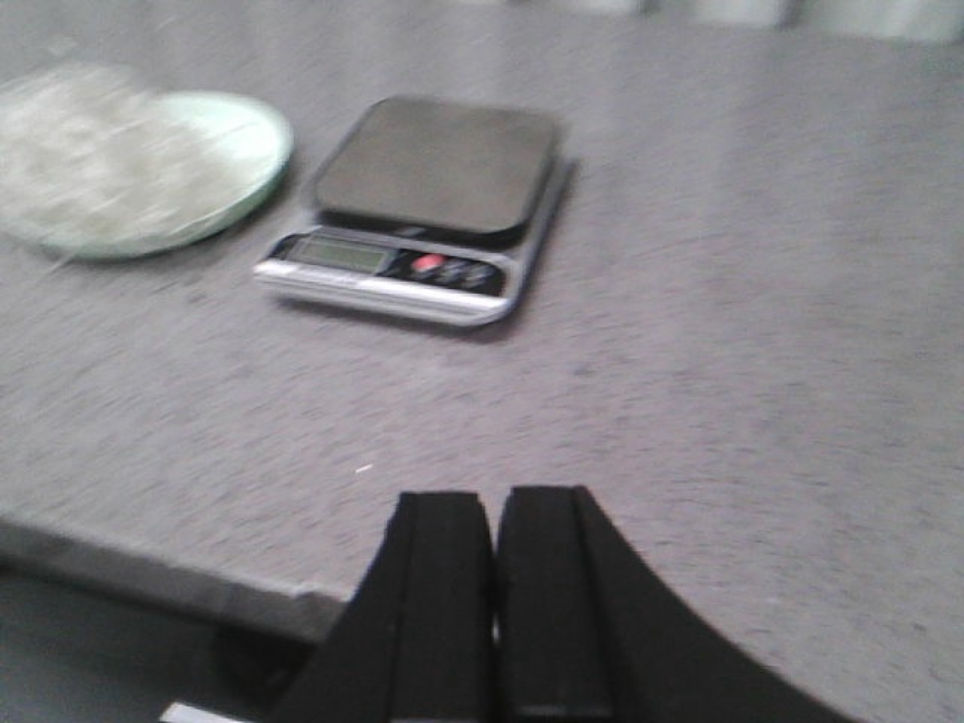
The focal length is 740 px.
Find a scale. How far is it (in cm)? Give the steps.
Position in the image: (440, 195)
Edge pixels: (313, 189), (548, 227)
Apparent size = sqrt((548 - 313)^2 + (227 - 189)^2) = 238 px
Real size: about 14.3 cm
Distance from the camera = focal length * real size / apparent size = 740 * 14.3 / 238 = 44.5 cm
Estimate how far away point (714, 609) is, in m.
0.29
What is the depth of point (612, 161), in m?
0.54
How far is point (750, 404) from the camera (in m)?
0.37
